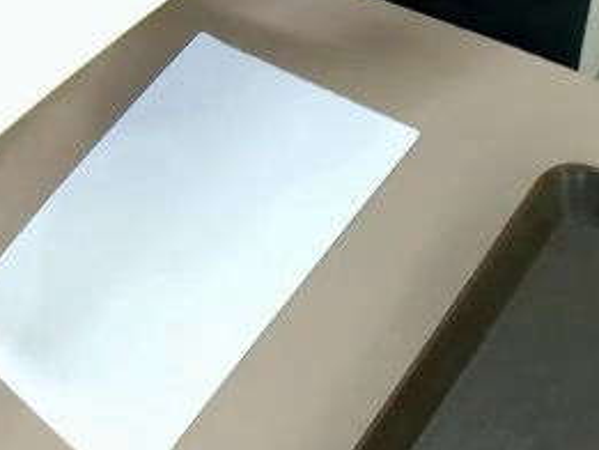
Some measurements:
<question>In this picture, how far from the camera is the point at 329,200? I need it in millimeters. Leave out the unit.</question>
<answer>534</answer>
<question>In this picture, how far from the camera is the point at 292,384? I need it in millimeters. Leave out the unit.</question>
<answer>473</answer>
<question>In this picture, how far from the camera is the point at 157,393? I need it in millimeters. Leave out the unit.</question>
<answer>493</answer>
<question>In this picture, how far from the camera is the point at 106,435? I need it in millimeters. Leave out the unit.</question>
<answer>488</answer>
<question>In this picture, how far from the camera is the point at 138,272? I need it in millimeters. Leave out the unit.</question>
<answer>544</answer>
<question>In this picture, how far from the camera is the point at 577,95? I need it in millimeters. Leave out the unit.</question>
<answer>530</answer>
